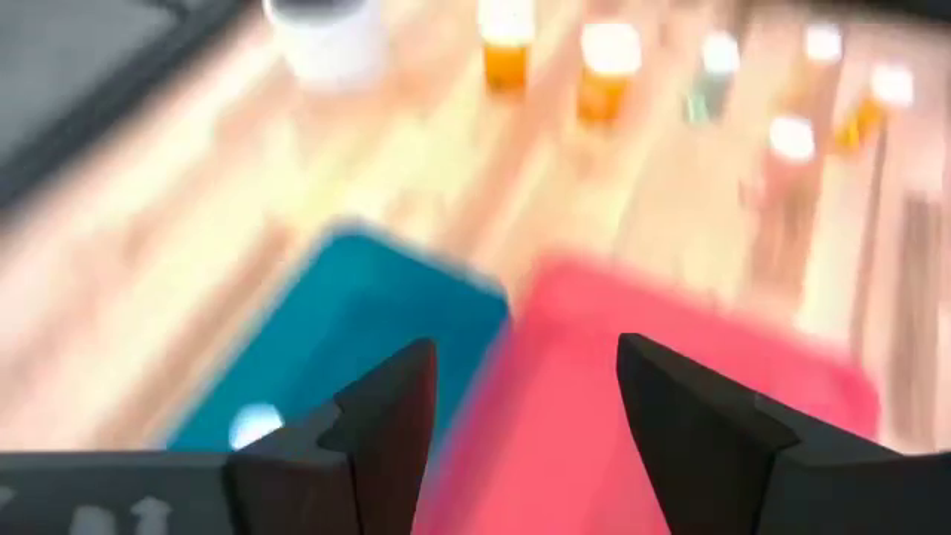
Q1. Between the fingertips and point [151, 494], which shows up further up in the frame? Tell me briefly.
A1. In the frame, the fingertips appear further up.

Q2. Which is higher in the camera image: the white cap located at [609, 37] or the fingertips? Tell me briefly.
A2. In the camera image, the white cap located at [609, 37] appears higher than the fingertips.

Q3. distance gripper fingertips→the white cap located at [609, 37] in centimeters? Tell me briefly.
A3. 35.5 centimeters in a straight line.

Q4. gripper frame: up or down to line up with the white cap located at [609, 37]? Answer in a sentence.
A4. The gripper should go up.

